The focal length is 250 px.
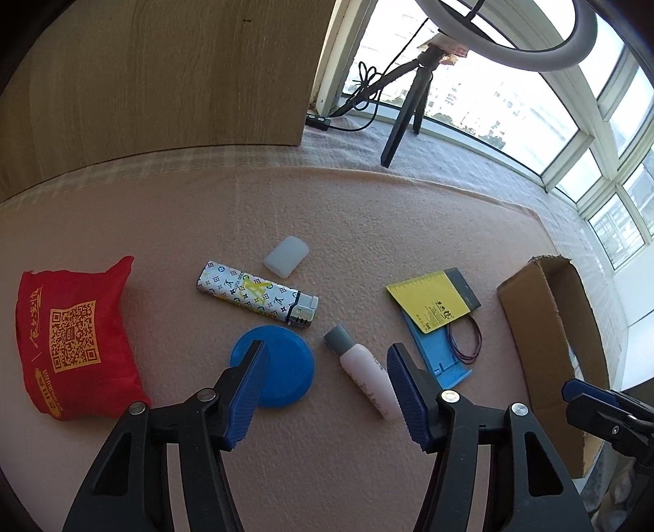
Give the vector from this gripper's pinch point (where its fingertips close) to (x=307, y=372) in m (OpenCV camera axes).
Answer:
(-0.013, 0.024, 0.020)

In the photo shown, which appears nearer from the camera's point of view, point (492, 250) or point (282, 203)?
point (282, 203)

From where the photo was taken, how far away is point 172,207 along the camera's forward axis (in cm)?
20.0

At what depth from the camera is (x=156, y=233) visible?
0.599 ft

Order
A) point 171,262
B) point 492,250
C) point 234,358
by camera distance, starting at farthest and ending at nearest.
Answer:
point 492,250 → point 171,262 → point 234,358

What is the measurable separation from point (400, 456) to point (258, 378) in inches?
5.24

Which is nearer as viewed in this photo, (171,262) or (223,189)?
(171,262)

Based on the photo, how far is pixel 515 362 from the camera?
22.3cm

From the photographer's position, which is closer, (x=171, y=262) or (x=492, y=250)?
(x=171, y=262)

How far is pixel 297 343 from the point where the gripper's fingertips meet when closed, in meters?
0.032

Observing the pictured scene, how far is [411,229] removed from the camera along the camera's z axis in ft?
0.892

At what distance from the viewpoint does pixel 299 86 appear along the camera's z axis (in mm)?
234

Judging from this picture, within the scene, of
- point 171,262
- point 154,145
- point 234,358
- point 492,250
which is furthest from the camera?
point 492,250

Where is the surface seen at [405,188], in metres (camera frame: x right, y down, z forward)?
(0.102, -0.120, 0.313)

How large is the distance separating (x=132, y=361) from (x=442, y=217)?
358 millimetres

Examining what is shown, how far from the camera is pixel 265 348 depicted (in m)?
0.111

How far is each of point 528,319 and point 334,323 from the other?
8.76 inches

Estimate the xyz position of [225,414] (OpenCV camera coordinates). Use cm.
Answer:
(-3.3, 4.3, 6.7)

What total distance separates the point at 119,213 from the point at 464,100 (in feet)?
2.348

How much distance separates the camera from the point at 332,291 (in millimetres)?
204

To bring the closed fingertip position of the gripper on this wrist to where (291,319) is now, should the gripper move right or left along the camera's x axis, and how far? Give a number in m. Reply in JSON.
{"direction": "left", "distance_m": 0.026}

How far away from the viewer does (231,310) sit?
172 mm

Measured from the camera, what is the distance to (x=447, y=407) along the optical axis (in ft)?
0.221

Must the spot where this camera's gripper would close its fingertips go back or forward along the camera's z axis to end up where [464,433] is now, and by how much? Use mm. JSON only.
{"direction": "back", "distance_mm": 76}

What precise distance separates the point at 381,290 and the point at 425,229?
114 millimetres

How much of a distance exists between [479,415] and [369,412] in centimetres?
11.4

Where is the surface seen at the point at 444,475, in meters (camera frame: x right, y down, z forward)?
(0.028, 0.048, 0.043)
